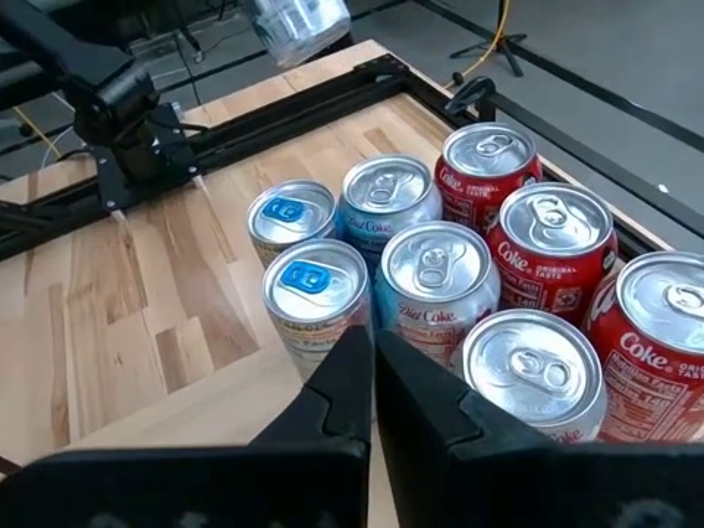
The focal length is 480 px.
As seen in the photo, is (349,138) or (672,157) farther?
(672,157)

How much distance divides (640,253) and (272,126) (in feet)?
1.516

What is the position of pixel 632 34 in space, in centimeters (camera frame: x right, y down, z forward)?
(136.6, -111.8, 233.4)

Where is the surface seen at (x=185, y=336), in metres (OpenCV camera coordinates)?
(-0.158, 0.069, 0.445)

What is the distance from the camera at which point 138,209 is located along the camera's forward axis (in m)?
0.589

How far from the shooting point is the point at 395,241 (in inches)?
10.05

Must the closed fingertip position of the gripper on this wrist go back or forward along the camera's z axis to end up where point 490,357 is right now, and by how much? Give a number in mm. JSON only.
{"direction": "forward", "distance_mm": 92}

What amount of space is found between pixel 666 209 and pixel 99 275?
524 mm

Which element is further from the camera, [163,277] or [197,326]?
[163,277]

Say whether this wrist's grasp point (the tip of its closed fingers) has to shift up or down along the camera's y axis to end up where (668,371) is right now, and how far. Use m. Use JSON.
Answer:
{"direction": "down", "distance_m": 0.026}

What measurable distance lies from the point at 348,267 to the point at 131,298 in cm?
34.6

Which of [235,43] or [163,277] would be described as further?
[235,43]

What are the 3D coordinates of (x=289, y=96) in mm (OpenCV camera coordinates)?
(-90, -242, 681)

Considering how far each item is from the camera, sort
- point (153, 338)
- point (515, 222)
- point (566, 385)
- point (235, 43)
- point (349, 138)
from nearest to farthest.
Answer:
point (566, 385), point (515, 222), point (153, 338), point (349, 138), point (235, 43)

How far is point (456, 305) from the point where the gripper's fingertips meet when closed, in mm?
122

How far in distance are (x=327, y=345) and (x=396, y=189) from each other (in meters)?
0.106

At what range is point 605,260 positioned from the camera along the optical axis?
23.7cm

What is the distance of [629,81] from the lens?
2.078 metres

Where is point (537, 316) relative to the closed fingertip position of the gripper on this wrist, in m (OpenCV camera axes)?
(0.074, 0.004, 0.101)

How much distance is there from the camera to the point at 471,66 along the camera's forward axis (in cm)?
234.7

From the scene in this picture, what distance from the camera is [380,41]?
8.895ft

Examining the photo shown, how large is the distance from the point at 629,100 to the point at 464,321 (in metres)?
2.198

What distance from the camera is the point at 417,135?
60.0cm

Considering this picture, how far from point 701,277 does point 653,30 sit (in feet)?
8.972

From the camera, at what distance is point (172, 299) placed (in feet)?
1.571

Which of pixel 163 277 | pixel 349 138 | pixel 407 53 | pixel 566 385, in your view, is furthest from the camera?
pixel 407 53

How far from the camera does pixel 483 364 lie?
20.0cm
